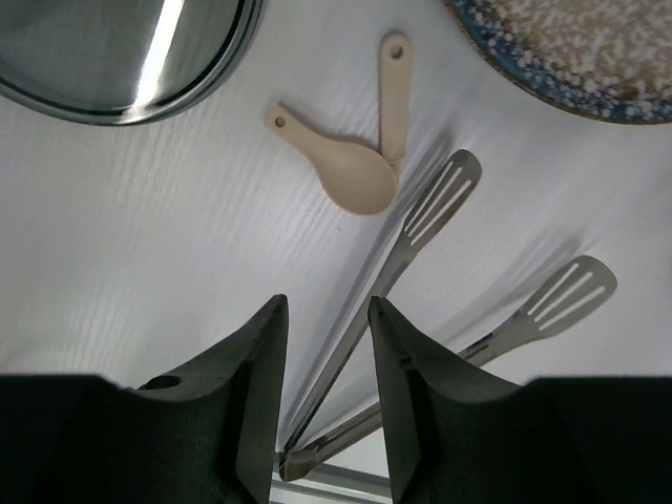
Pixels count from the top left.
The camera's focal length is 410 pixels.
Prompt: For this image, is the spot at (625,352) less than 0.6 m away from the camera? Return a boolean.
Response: True

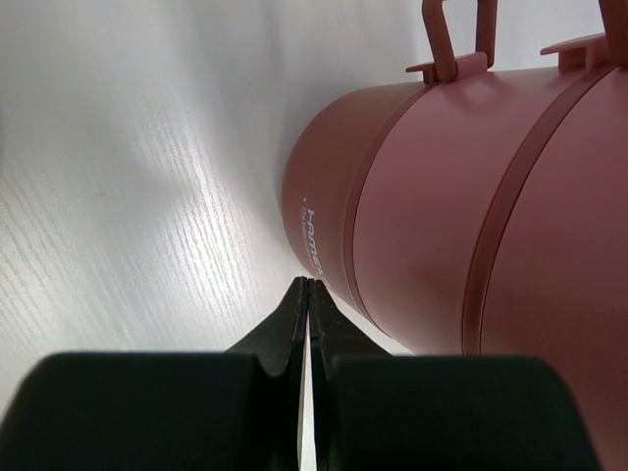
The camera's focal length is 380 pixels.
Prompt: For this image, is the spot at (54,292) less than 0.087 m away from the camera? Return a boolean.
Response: False

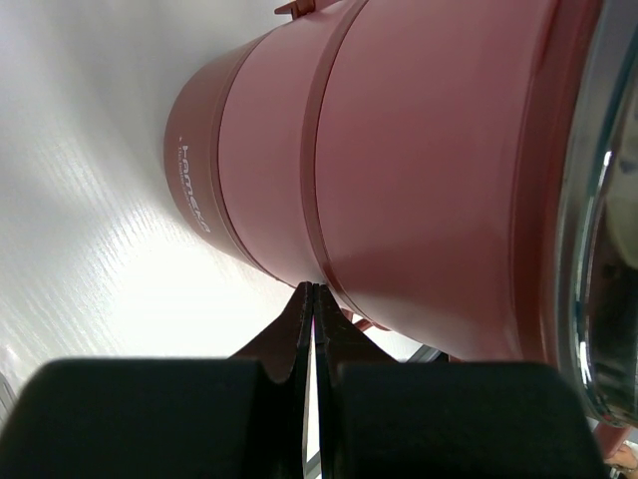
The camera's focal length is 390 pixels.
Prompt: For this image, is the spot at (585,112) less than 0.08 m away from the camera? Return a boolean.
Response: True

